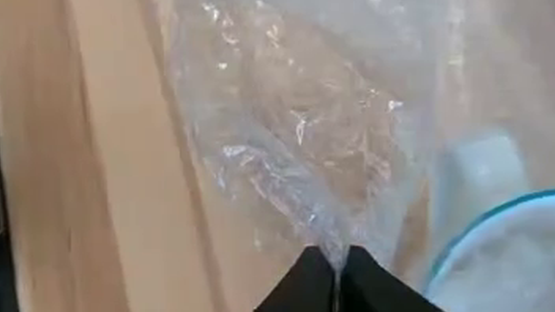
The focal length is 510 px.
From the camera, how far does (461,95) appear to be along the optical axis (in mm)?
248

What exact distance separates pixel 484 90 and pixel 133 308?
0.196 metres

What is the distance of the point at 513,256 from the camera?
215 mm

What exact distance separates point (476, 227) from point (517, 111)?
6.5 cm

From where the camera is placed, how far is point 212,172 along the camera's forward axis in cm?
24.8

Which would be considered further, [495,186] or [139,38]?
[139,38]

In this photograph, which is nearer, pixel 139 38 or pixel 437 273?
pixel 437 273

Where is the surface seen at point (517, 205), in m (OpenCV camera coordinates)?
(0.106, 0.022, 0.221)

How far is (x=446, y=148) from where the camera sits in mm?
237

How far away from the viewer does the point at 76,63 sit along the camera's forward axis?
0.274 metres

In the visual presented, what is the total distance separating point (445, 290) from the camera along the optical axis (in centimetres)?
21.2

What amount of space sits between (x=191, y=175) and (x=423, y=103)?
11.6 centimetres

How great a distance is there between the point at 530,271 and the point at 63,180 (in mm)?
220

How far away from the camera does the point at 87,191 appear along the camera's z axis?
250mm

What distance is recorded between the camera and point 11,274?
0.787 feet

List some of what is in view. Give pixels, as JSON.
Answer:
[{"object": "bubble wrap", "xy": [322, 238]}]

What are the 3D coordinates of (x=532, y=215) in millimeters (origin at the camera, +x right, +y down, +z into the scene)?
(111, 26, 219)
